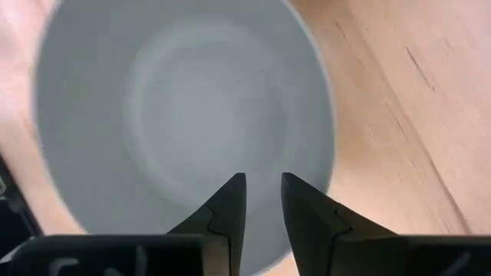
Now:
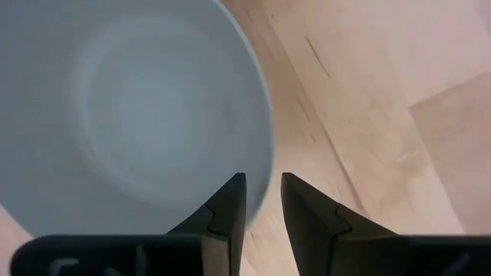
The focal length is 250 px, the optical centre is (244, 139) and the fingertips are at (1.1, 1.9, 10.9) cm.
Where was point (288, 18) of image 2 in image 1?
[386, 30]
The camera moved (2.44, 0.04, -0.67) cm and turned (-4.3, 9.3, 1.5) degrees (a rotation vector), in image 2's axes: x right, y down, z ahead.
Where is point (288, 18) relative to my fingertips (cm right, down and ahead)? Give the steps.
Match in image 1: (386, 30)
Lens distortion: small
Without the rotation = (386, 30) rotated by (4.3, -9.3, -1.5) degrees = (337, 13)
Shift in x = 337 - 288 = 49 px
Pixels from centre = 337 - 244 = 93 px
Depth = (focal length * move right - pixels from centre * move ahead) / shift = (250 * 2.44 - 93 * (-0.67)) / 49 = (610 - (-62.31)) / 49 = 672.31 / 49 = 13.7 cm
Right of the camera = (x - centre x) * depth / focal length = (288 - 244) * 13.7 / 250 = 2.4 cm
Down from the camera = (y - centre y) * depth / focal length = (18 - 139) * 13.7 / 250 = -6.6 cm
From the fingertips = (right, down, depth) - fingertips = (2.4, -6.6, 13.7) - (1.1, 1.9, 10.9) = (1.3, -8.5, 2.8) cm
Between the fingers? no
